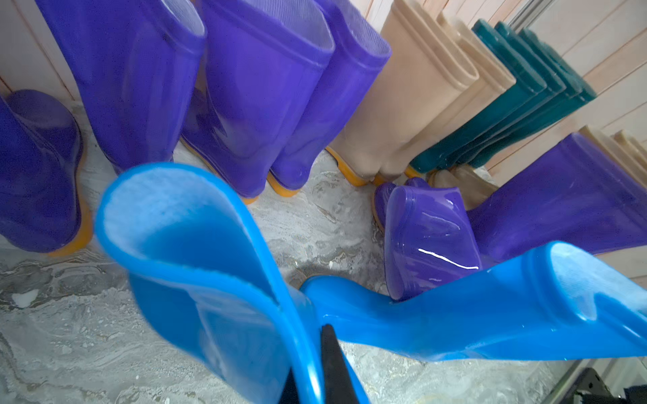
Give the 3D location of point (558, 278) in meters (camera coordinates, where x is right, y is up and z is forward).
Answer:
(0.158, -0.044, 0.148)

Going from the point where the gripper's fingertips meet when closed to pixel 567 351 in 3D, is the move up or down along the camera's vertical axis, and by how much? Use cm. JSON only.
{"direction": "down", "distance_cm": 4.8}

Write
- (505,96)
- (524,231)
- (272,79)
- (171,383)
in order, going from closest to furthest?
1. (272,79)
2. (171,383)
3. (524,231)
4. (505,96)

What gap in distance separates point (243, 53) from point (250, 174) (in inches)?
6.34

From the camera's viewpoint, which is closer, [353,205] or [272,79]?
[272,79]

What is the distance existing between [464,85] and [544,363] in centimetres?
54.2

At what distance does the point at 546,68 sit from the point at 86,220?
0.730 m

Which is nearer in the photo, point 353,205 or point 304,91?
point 304,91

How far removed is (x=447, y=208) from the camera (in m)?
0.325

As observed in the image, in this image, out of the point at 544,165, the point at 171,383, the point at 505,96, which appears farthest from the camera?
the point at 505,96

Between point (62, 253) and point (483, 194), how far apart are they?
2.410ft

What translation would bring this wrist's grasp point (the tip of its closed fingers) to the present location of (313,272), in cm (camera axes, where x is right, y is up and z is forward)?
(-0.7, -5.2, 28.3)

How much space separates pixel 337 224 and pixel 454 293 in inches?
9.53

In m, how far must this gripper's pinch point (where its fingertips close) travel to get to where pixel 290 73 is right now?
0.198

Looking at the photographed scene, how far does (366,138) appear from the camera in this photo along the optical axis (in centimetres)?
41.0

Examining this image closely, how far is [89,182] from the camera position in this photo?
0.330m

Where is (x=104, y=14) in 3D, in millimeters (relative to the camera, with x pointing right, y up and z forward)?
(-184, 156, 196)

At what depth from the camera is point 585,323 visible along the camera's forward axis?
0.137 metres

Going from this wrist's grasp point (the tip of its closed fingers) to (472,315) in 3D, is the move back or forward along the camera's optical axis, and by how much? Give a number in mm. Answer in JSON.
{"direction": "forward", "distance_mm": 101}

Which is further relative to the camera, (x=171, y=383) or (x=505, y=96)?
(x=505, y=96)

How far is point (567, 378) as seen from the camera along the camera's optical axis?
1.449ft

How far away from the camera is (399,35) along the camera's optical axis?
312mm

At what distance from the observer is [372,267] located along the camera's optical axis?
1.368 feet

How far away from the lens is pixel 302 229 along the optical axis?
1.332ft

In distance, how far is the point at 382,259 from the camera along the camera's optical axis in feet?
1.419

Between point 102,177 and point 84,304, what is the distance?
0.170 metres

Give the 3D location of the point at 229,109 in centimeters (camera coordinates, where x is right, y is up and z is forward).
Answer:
(-10.1, 10.3, 25.8)
